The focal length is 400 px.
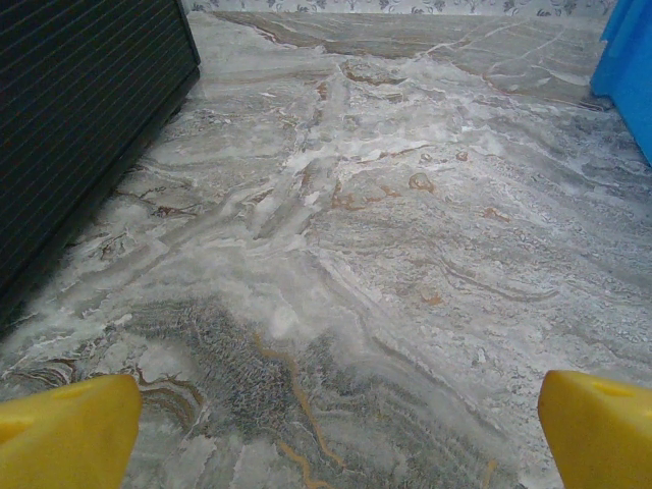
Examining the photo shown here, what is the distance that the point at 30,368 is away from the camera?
167 millimetres

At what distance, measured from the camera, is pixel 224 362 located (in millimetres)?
164

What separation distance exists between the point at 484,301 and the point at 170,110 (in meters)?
0.223

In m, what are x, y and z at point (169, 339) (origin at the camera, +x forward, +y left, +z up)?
(0.172, 0.070, -0.041)

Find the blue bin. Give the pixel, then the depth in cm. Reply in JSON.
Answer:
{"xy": [632, 71], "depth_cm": 23.3}

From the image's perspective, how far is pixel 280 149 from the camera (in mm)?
249

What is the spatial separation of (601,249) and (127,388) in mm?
202

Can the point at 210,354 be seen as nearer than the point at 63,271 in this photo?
Yes

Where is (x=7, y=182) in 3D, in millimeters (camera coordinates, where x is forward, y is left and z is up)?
(165, 135, 26)

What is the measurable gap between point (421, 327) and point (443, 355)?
0.048ft

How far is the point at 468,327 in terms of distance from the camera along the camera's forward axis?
167 millimetres

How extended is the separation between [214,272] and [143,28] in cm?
14.9

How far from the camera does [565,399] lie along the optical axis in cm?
8.3

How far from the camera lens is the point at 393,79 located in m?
0.291

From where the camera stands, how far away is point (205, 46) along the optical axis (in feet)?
1.130

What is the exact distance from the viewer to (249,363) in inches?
6.44

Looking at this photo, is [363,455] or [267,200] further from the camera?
[267,200]

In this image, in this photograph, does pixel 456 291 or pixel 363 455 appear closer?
pixel 363 455
